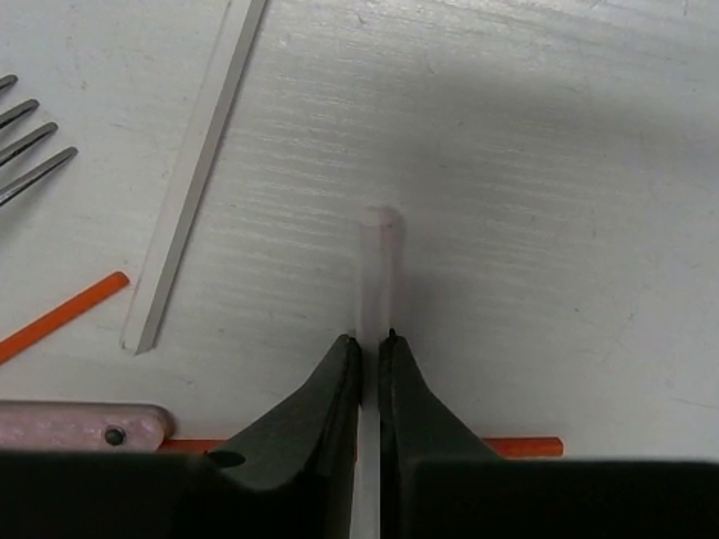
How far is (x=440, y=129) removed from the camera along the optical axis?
13.2cm

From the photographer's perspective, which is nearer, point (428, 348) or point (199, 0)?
point (199, 0)

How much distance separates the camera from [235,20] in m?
0.129

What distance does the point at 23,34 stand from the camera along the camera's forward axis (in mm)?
135

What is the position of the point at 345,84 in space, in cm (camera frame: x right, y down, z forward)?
(-0.3, -4.0, 13.1)

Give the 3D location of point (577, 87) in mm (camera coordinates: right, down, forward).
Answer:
(47, -39, 126)

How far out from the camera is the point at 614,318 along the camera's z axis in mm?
142

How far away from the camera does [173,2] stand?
0.426ft

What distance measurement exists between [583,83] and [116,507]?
123 mm

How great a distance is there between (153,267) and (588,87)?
0.110 m

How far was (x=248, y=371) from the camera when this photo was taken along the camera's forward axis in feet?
0.517

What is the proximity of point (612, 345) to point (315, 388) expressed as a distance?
80 mm

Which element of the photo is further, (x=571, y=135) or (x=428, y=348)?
(x=428, y=348)

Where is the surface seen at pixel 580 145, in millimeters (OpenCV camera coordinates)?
(49, -27, 130)

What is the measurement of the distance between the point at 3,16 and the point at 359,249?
9.2cm

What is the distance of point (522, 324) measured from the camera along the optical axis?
14.5 cm

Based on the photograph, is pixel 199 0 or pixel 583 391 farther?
pixel 583 391

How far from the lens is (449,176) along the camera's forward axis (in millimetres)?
135

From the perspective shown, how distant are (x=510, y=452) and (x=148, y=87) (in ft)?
0.412

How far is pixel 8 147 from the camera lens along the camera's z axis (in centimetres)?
14.3

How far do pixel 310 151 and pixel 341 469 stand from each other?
0.072 meters
